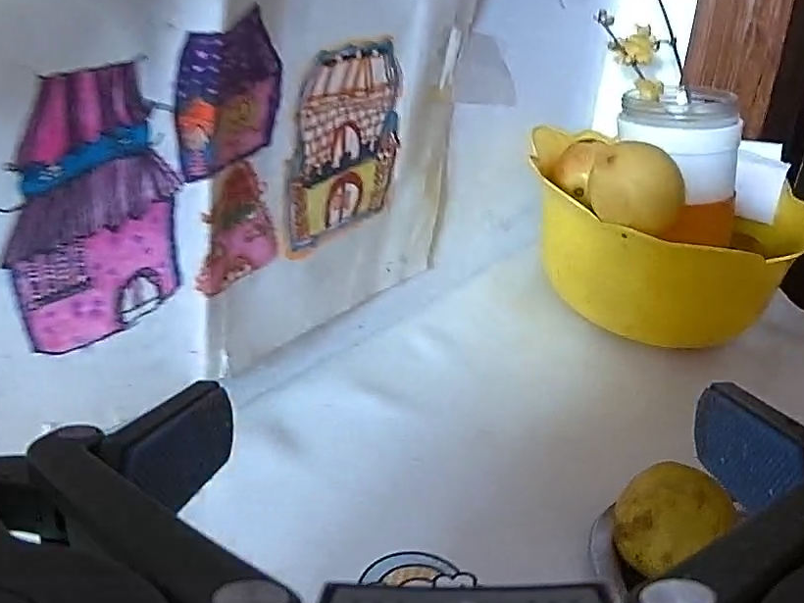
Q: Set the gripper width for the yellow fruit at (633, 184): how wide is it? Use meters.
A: 0.06 m
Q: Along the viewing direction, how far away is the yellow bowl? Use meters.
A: 0.43 m
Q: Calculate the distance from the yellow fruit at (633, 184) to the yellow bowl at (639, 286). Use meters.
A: 0.07 m
